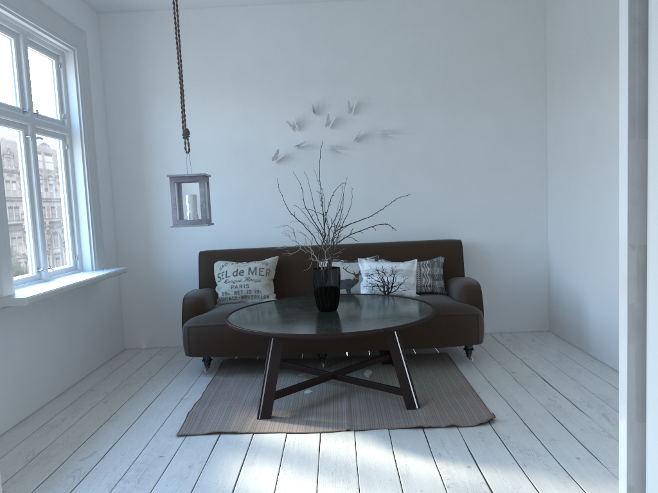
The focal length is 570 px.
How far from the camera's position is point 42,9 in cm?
362

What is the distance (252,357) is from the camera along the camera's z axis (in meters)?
4.46

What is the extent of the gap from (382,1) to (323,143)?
4.06 ft

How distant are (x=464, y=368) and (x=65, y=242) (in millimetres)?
2964

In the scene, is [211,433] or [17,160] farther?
[17,160]

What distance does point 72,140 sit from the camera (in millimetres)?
4149

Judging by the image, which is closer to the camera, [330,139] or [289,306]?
[289,306]

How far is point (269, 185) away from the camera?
4.79m

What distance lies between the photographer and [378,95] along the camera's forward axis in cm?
471

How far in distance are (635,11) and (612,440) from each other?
2232 millimetres

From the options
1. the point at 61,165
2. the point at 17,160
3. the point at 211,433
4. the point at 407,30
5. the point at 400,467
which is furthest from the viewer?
the point at 407,30

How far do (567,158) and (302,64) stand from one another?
87.9 inches

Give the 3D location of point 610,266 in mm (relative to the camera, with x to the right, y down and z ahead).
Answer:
(1848, 60, 3745)

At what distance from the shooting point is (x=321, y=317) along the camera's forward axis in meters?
3.38

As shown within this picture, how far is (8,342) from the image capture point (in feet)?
10.5

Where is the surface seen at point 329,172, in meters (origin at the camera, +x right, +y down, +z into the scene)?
(0.01, -0.71, 4.77)

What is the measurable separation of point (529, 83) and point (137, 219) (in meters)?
3.46

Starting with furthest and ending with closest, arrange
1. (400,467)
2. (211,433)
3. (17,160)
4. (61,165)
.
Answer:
(61,165) → (17,160) → (211,433) → (400,467)

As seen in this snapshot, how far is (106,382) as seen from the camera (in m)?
3.96

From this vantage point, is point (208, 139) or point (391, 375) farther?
point (208, 139)

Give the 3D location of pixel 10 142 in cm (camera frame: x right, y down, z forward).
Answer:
(-193, -69, 345)

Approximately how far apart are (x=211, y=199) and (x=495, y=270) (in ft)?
8.11

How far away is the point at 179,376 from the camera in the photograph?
4.03 m
